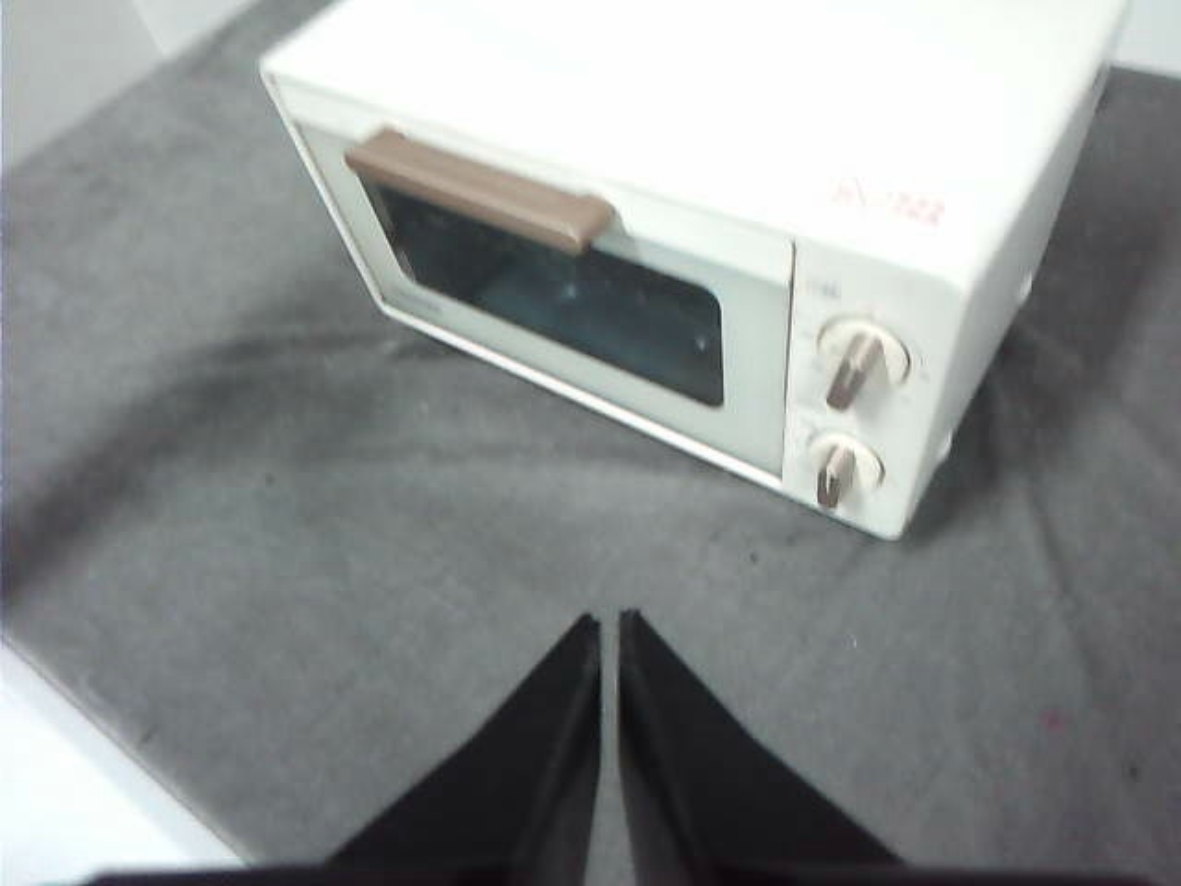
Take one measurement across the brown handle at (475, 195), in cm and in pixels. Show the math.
True span ~ 2.5 cm
Edges: (468, 217), (486, 165)
Span in the image = sqrt((486 - 468)**2 + (217 - 165)**2) = 55 px
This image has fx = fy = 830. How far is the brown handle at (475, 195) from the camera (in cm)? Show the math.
Depth = focal length * true span / span in the image = 830 * 2.5 / 55 = 37.7 cm
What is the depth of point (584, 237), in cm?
34.4
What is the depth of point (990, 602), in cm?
42.3
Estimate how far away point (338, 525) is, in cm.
50.2
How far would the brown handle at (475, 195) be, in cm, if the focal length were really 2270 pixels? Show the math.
Depth = focal length * true span / span in the image = 2270 * 2.5 / 55 = 103.2 cm
